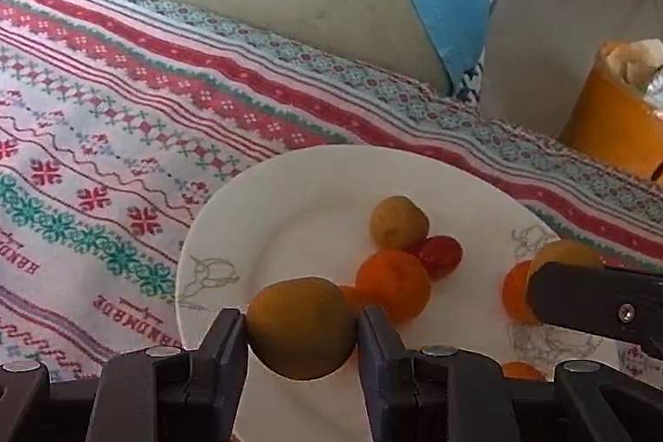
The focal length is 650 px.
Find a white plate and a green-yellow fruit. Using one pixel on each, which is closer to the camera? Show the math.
White plate: at (293, 216), depth ≈ 30.3 cm
Green-yellow fruit: at (303, 329), depth ≈ 13.4 cm
Compare the depths: 13.4 < 30.3
Closer to the camera: green-yellow fruit
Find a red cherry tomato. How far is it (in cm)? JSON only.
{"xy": [438, 251], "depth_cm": 29.2}
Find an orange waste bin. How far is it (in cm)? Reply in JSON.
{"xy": [613, 125], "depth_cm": 75.0}
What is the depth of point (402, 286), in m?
0.26
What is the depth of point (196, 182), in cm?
31.3
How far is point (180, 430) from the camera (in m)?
0.10
